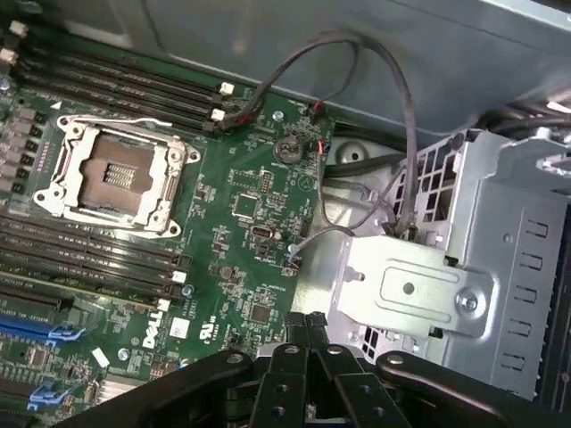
Straight-line distance, the empty CPU socket seen at x=116, y=174 to the green motherboard seen at x=241, y=205: 0.091 meters.
Along the camera's viewing axis, the green motherboard seen at x=241, y=205 is 0.261 meters out.
Of the metal drive cage seen at x=500, y=259 and the empty CPU socket seen at x=116, y=174, the camera is closer to the metal drive cage.
Looking through the camera, the point at x=230, y=30 is about 0.206 meters away.
The range from the camera to the point at x=245, y=232 is 0.260 meters.
The image puts the point at x=87, y=374 at a depth of 0.241 meters.
The 3D distance between the point at x=58, y=358 and the metal drive cage seen at x=500, y=259 comes to 0.291 meters.
